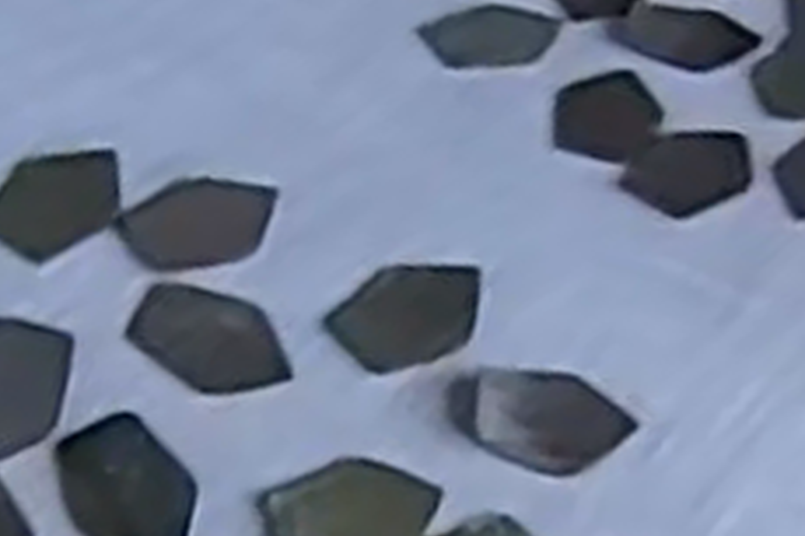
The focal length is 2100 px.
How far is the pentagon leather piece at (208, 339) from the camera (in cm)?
69.6
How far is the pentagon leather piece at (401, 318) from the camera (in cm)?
70.6
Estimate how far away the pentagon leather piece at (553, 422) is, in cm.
67.7
